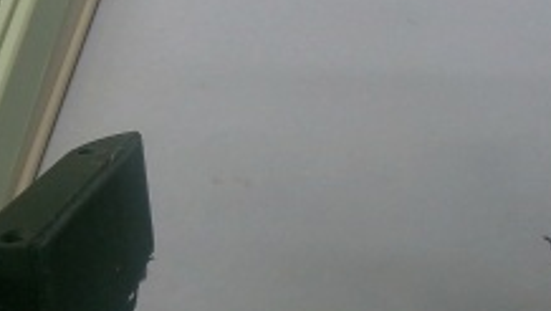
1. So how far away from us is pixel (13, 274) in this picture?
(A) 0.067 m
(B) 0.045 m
A
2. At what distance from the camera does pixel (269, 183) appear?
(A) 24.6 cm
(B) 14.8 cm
B
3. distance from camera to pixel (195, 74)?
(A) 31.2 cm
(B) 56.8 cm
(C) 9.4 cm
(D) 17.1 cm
D
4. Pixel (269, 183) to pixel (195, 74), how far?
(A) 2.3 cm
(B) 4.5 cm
B
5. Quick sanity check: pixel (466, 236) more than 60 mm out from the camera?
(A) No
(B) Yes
B
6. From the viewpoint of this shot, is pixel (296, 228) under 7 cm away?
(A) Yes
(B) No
B
